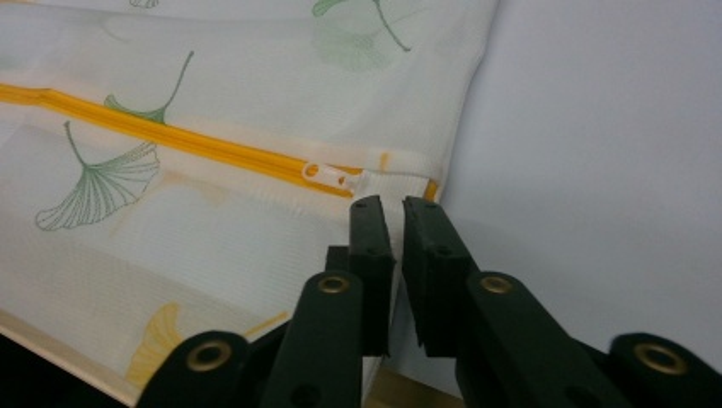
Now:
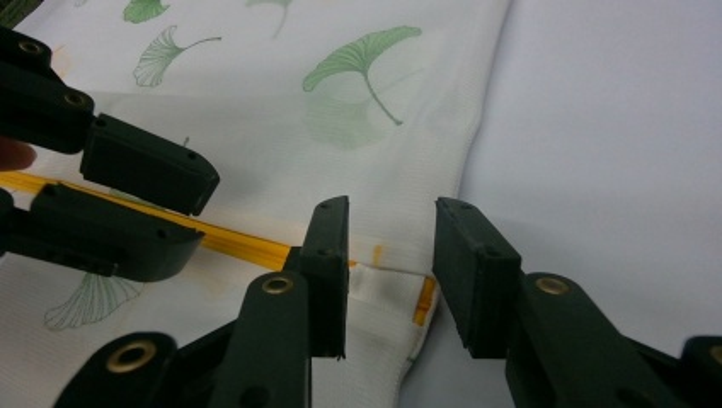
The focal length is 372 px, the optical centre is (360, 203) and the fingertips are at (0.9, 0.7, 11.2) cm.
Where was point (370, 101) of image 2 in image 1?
[381, 27]
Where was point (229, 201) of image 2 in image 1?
[232, 115]
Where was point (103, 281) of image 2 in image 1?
[99, 186]
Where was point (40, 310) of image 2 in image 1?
[30, 211]
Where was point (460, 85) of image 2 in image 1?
[468, 18]
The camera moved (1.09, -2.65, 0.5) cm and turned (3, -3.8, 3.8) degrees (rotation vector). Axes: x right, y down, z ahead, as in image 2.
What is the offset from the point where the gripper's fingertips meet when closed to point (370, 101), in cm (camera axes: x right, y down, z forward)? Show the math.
In image 1: (381, 27)
Lens distortion: small
Without the rotation = (381, 27) rotated by (-3, 3.8, -3.8) degrees = (394, 48)
Parallax in y = 48 - 101 = -53 px
Pixels from centre = 48 - 203 = -155 px
Depth = (focal length × move down - pixels from centre × move ahead) / parallax = (372 × (-2.65) - (-155) × 0.5) / (-53) = (-985.8 - (-77.5)) / (-53) = -908.3 / (-53) = 17.1 cm
Right of the camera = (x - centre x) × depth / focal length = (370 - 360) × 17.1 / 372 = 0.5 cm
Down from the camera = (y - centre y) × depth / focal length = (101 - 203) × 17.1 / 372 = -4.7 cm
From the fingertips = (right, down, depth) - fingertips = (0.5, -4.7, 17.1) - (0.9, 0.7, 11.2) = (-0.4, -5.4, 5.9) cm
Between the fingers? no
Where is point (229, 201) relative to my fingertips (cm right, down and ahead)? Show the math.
In image 1: (232, 115)
Lens distortion: small
Without the rotation = (232, 115) rotated by (-3, 3.8, -3.8) degrees = (255, 144)
Parallax in y = 144 - 201 = -57 px
Pixels from centre = 144 - 203 = -59 px
Depth = (focal length × move down - pixels from centre × move ahead) / parallax = (372 × (-2.65) - (-59) × 0.5) / (-57) = (-985.8 - (-29.5)) / (-57) = -956.3 / (-57) = 16.8 cm
Right of the camera = (x - centre x) × depth / focal length = (229 - 360) × 16.8 / 372 = -5.9 cm
Down from the camera = (y - centre y) × depth / focal length = (201 - 203) × 16.8 / 372 = -0.1 cm
From the fingertips = (right, down, depth) - fingertips = (-5.9, -0.1, 16.8) - (0.9, 0.7, 11.2) = (-6.8, -0.8, 5.6) cm
Between the fingers? no
